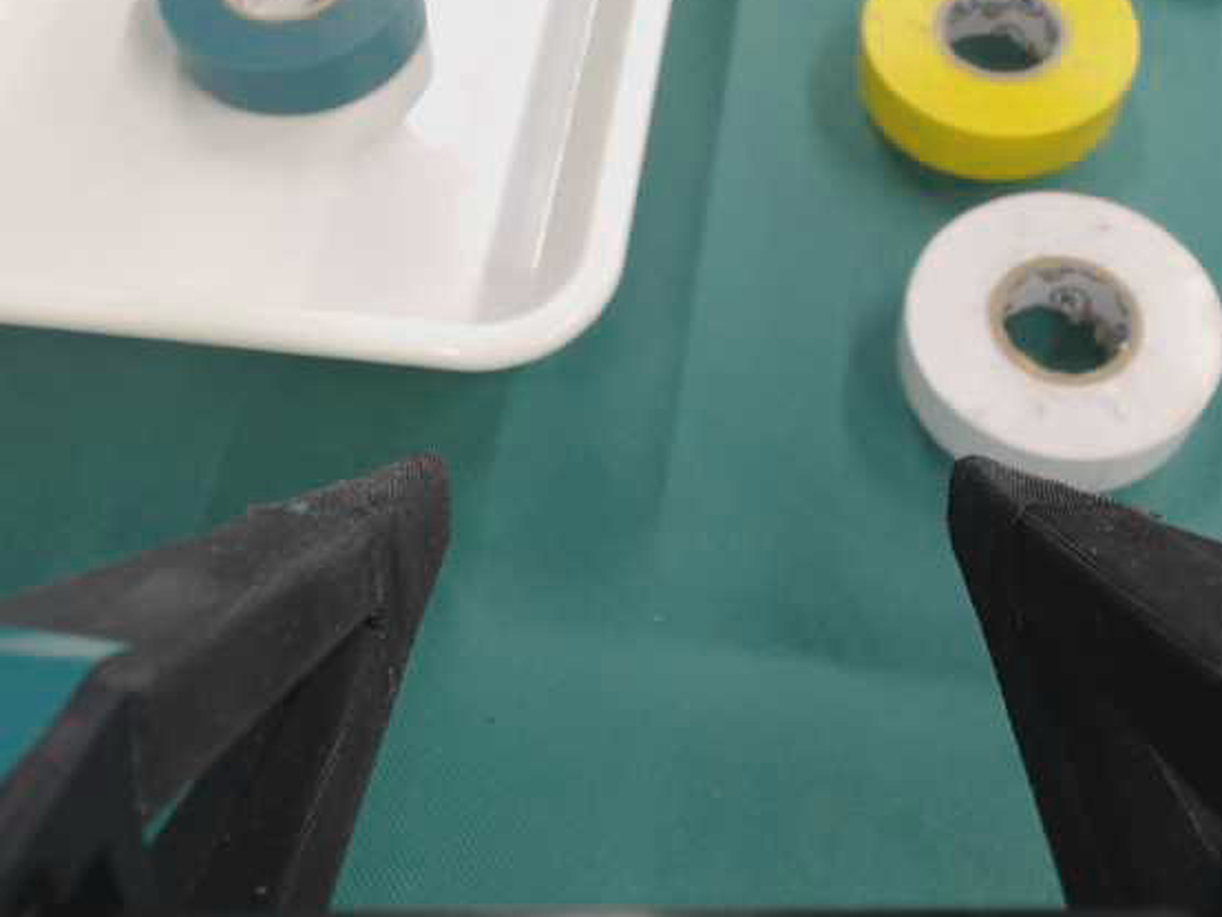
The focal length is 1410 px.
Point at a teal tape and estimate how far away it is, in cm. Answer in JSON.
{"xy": [261, 58], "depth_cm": 37.6}
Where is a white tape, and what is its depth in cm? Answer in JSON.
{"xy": [1088, 257], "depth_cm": 34.9}
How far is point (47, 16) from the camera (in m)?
0.412
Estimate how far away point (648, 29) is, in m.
0.355
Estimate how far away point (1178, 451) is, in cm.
34.4
